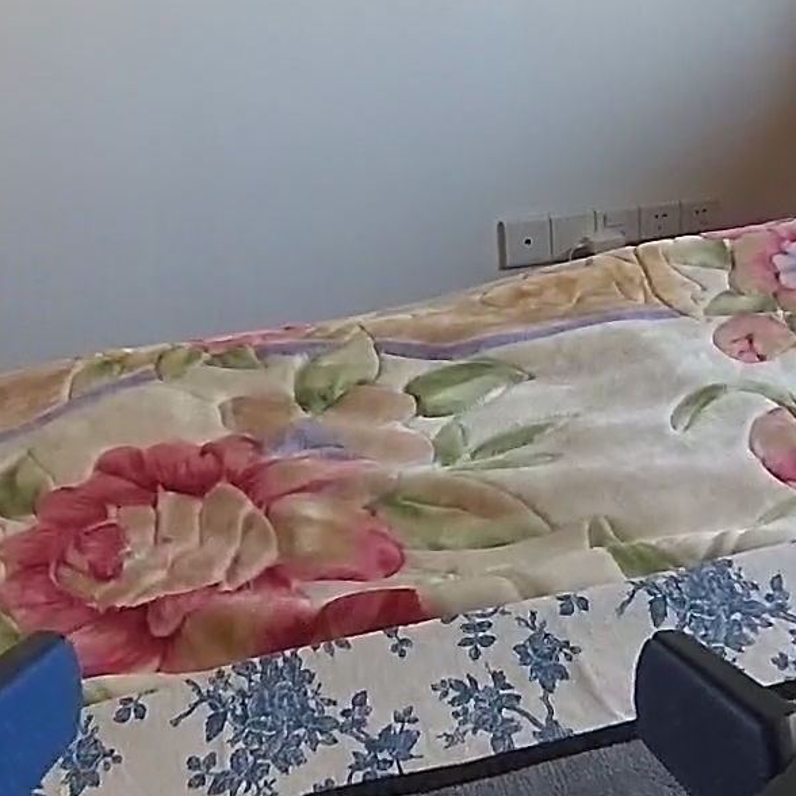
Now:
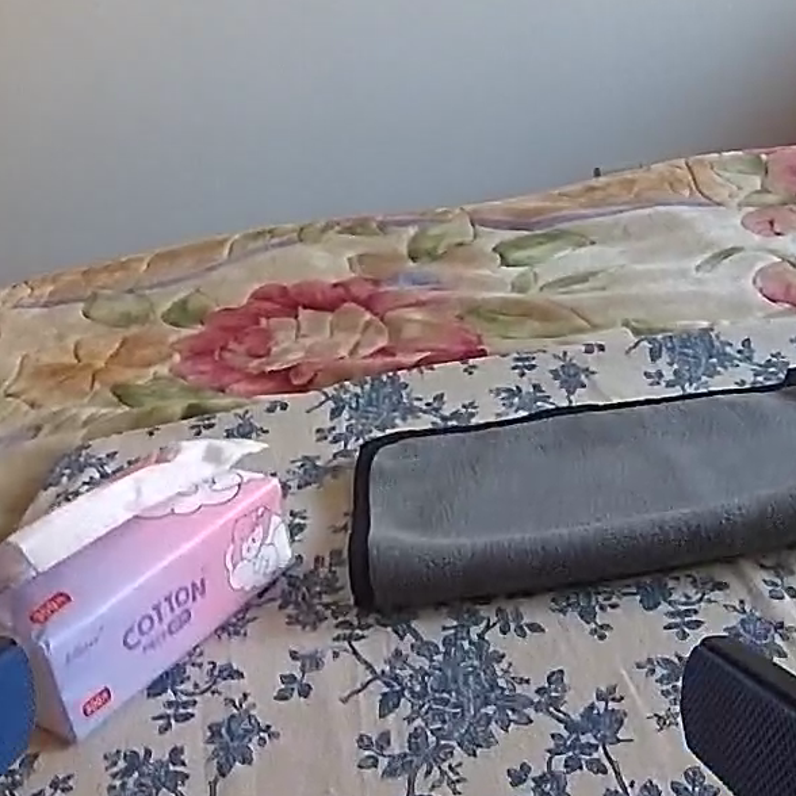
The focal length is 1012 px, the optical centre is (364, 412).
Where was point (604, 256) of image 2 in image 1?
[549, 399]
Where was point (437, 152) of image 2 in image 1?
[320, 209]
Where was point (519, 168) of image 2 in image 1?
[412, 225]
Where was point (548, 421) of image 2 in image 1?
[530, 774]
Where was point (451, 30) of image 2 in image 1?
[335, 69]
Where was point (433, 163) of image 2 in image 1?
[315, 222]
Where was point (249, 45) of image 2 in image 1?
[103, 91]
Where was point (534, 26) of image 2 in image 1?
[430, 63]
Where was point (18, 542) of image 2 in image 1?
out of view
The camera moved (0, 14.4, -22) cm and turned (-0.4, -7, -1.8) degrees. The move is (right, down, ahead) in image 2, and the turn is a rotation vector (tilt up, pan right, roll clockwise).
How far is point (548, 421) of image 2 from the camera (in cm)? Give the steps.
Same point in image 1: (530, 774)
Lens distortion: too large to triangulate
Depth by eye ≈ 60.5 cm
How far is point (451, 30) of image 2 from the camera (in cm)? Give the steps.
Same point in image 1: (335, 69)
Lens distortion: too large to triangulate
Depth by eye ≈ 173.9 cm
